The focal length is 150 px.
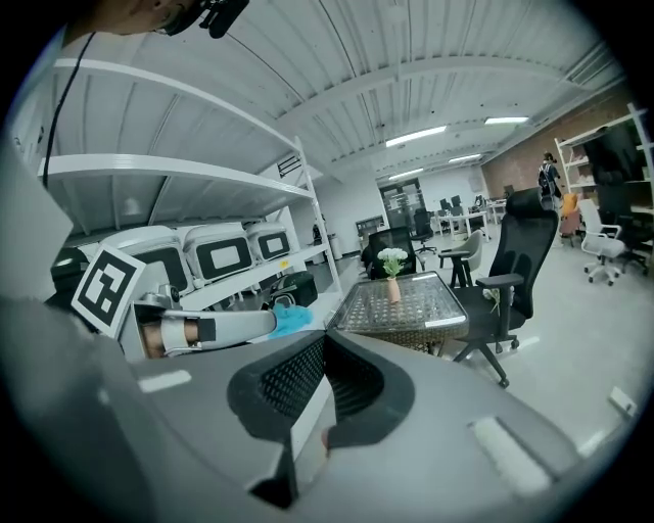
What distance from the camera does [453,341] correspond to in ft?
3.124

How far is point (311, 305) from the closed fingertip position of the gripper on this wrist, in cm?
105.8

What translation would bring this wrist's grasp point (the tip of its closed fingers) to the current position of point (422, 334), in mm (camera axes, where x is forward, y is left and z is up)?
(388, -362, -246)

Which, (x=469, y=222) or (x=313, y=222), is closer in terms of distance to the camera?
(x=469, y=222)

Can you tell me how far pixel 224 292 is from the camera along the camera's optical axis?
1.394 ft

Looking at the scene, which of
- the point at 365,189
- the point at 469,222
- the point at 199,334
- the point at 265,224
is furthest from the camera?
the point at 365,189

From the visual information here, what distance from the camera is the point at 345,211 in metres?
4.796

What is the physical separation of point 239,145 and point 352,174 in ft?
14.274

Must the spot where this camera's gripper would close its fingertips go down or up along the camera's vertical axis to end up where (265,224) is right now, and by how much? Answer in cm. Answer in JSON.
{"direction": "up", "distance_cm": 25.1}

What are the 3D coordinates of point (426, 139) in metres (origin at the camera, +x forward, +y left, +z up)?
(2.929, -2.450, 2.913)

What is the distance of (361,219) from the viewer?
4694mm

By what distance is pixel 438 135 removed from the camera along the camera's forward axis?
270.4 centimetres

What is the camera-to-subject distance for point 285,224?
4.977ft

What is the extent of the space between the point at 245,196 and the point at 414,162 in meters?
5.475

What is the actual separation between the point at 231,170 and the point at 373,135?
10.842 feet

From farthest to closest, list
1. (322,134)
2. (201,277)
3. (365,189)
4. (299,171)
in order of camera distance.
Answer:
1. (365,189)
2. (299,171)
3. (322,134)
4. (201,277)

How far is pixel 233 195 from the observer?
2.377 ft

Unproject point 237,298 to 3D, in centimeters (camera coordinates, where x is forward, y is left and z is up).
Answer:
(297.2, 196.0, -93.1)

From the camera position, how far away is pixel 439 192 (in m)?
4.407

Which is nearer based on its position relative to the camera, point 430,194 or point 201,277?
point 201,277

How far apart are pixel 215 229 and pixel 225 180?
21.4 cm

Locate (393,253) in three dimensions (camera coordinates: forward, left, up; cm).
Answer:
(73.3, -32.4, 0.9)

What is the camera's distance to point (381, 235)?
1.748m

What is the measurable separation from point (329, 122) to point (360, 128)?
667 mm

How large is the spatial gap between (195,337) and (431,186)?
622.7 centimetres

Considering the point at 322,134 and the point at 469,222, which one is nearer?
the point at 322,134

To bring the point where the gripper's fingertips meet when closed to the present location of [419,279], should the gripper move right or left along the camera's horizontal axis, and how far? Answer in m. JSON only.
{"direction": "right", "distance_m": 0.616}
